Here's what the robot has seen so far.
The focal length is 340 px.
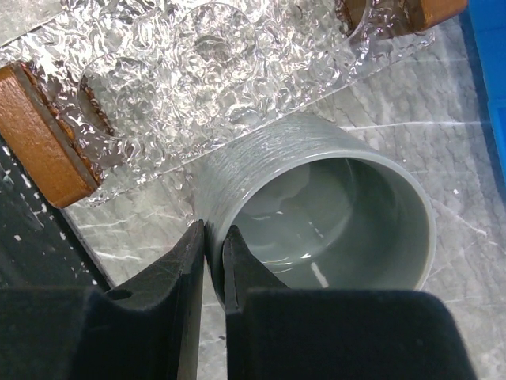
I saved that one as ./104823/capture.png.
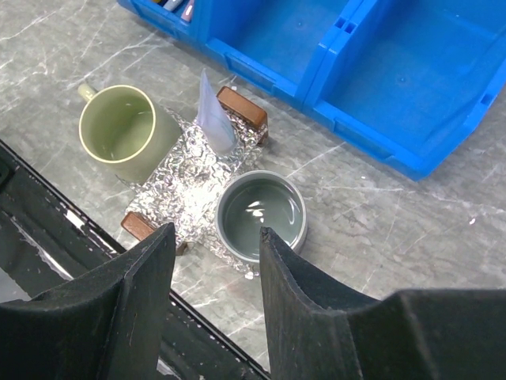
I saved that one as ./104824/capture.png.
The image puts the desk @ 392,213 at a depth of 16.4 in.
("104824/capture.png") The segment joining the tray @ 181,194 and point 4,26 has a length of 16.9 in.
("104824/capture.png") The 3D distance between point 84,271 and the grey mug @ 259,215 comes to 9.4 in.
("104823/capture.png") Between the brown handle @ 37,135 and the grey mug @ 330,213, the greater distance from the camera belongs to the grey mug.
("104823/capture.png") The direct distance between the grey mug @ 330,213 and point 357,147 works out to 3.0 in.
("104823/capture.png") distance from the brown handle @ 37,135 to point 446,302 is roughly 12.1 in
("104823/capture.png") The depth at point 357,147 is 5.1 in.
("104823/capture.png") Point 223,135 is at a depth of 6.1 in.
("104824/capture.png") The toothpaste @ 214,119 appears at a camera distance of 12.0 in.
